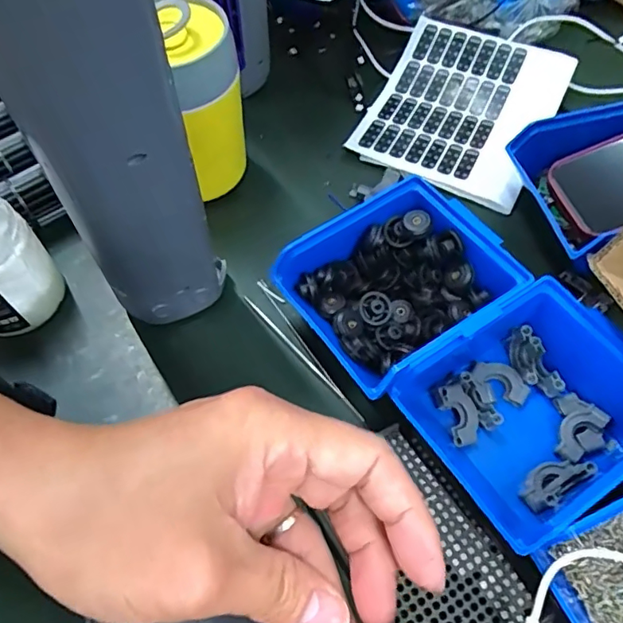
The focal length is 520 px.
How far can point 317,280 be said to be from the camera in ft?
1.237

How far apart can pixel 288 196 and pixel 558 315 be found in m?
0.259

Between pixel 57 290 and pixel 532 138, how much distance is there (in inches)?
15.43

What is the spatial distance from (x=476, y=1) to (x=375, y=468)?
0.552 meters

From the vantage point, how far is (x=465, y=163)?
481mm

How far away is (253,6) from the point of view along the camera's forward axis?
473 millimetres

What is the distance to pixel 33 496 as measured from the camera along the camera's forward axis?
0.508 ft

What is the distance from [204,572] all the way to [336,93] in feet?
1.608

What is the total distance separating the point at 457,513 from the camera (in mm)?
314

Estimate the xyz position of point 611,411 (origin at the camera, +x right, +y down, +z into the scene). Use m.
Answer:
(0.194, 0.066, 0.340)

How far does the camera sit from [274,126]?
1.714 ft

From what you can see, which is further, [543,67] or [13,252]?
[543,67]

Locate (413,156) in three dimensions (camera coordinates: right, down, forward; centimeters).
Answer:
(9.2, -14.0, 48.8)

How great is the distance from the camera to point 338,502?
20.2 cm

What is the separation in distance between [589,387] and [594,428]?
27 millimetres

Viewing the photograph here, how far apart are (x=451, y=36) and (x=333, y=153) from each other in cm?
18.1

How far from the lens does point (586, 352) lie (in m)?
0.345

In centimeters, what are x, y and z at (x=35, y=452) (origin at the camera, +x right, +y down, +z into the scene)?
(-9.0, 4.6, 16.6)

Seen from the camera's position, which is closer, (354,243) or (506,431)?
(506,431)

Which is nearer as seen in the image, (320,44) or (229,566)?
(229,566)

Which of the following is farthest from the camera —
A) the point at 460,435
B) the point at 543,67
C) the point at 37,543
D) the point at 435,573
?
the point at 543,67

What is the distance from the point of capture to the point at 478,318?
0.323 meters

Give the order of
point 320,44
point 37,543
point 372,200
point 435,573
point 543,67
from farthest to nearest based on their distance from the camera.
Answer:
point 320,44 → point 543,67 → point 372,200 → point 435,573 → point 37,543
